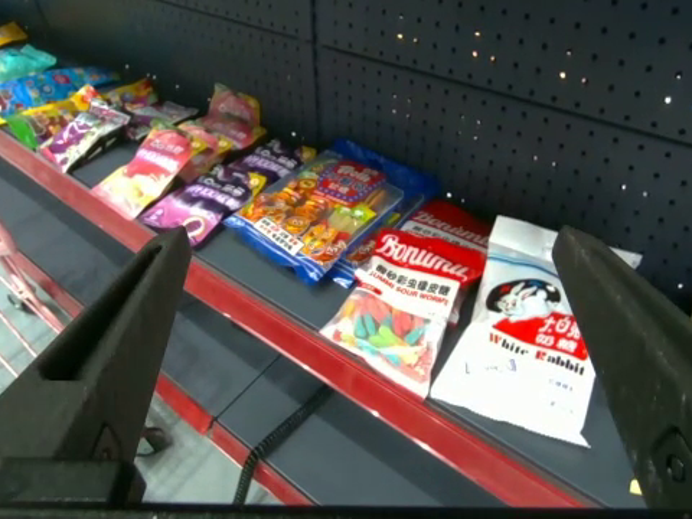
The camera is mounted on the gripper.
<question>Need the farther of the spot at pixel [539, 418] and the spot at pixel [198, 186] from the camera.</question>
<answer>The spot at pixel [198, 186]</answer>
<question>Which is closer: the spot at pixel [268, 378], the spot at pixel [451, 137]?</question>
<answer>The spot at pixel [451, 137]</answer>
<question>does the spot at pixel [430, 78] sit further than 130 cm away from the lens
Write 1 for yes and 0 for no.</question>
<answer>0</answer>
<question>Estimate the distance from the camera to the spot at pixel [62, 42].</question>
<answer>108.4 cm</answer>
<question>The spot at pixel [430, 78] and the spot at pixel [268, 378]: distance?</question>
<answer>61.1 cm</answer>
